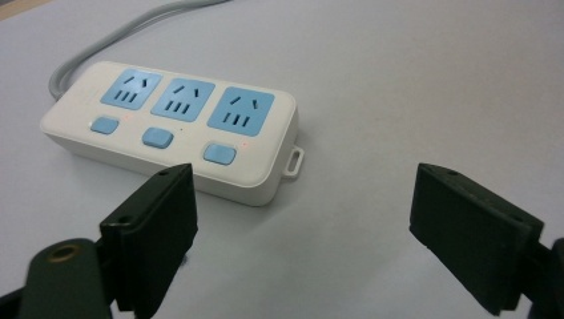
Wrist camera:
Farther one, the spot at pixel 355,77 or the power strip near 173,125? the spot at pixel 355,77
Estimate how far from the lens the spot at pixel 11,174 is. ~0.210 metres
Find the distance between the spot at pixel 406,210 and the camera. ~0.171 metres
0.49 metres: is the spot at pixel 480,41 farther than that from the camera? no
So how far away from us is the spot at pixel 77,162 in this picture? ~0.210 metres
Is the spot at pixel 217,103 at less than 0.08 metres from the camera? no
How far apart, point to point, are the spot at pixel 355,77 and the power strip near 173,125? ~0.143 metres
